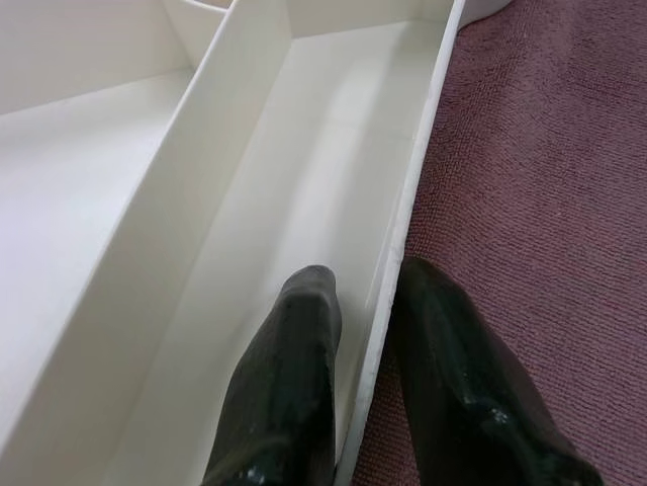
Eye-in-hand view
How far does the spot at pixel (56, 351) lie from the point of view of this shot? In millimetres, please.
approximately 86 millimetres
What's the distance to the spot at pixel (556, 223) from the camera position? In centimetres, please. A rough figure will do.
approximately 12 centimetres
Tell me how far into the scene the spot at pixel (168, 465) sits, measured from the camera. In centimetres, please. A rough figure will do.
approximately 11 centimetres
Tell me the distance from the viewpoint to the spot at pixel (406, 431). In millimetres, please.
approximately 91 millimetres
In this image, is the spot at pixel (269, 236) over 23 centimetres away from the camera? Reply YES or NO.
NO
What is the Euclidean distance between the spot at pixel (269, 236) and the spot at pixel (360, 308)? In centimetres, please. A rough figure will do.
approximately 4 centimetres
